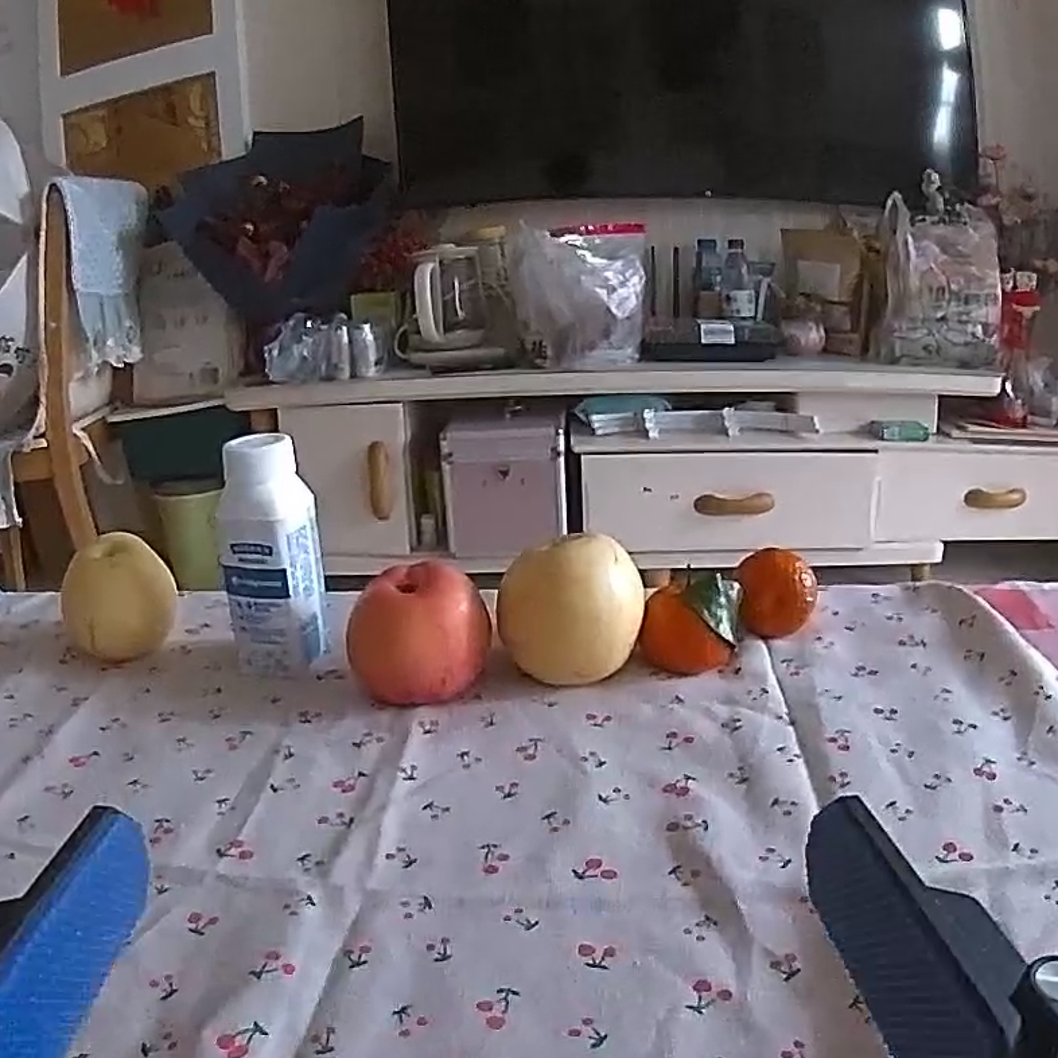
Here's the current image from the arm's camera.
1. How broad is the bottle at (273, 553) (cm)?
5.7 centimetres or so.
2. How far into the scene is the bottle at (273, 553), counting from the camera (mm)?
About 443 millimetres.
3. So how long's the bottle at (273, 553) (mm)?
I make the bottle at (273, 553) about 137 millimetres.
